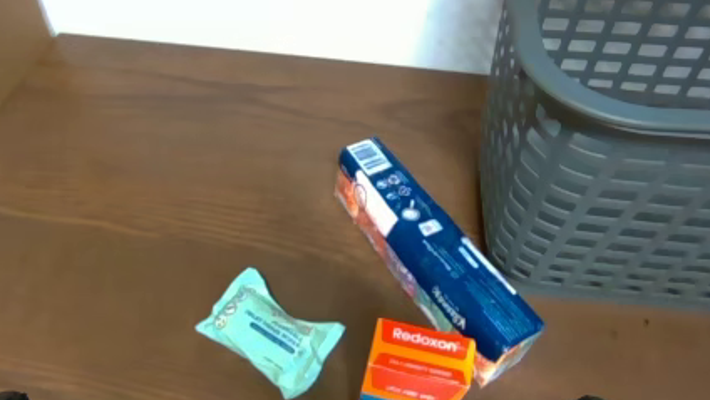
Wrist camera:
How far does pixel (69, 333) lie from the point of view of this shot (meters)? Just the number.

0.504

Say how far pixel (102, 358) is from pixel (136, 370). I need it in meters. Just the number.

0.037

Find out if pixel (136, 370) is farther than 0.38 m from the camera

yes

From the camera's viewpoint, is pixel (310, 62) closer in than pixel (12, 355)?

no

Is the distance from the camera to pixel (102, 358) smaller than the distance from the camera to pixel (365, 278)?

yes

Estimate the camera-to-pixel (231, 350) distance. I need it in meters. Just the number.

0.508

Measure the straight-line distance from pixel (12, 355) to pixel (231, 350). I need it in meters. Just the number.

0.214

